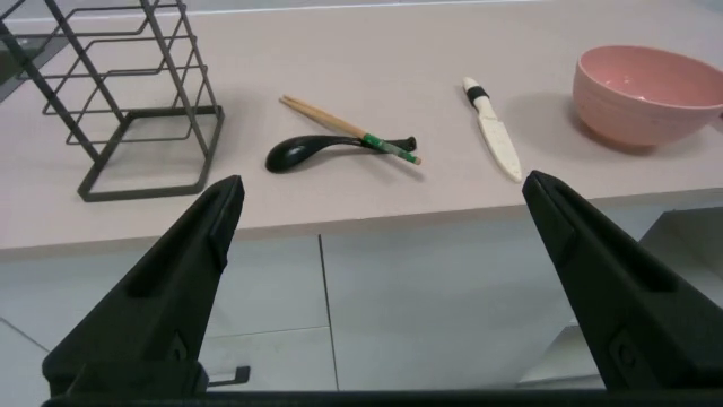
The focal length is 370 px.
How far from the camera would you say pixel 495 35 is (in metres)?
0.671

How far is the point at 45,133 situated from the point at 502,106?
568mm

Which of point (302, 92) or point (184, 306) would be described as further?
point (302, 92)

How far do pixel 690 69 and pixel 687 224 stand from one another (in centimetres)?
50.9

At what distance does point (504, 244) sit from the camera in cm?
41.9

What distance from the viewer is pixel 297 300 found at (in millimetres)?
458

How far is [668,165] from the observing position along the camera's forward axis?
39.7 cm

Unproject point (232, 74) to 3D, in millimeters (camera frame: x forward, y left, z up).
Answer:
(557, 193, 201)

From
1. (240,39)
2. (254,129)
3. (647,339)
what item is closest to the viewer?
(647,339)

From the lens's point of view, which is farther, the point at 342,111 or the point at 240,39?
the point at 240,39

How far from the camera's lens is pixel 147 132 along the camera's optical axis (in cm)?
44.2

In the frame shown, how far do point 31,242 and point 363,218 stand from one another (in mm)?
297

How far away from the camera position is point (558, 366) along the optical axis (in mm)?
859

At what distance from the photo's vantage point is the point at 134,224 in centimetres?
34.0

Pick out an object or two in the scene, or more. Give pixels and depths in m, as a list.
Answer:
- spoon (306, 149): 0.384 m

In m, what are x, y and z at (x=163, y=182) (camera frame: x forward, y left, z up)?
(0.379, 0.202, 0.026)

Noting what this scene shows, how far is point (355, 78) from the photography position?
544 millimetres

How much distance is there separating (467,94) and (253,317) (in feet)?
1.323
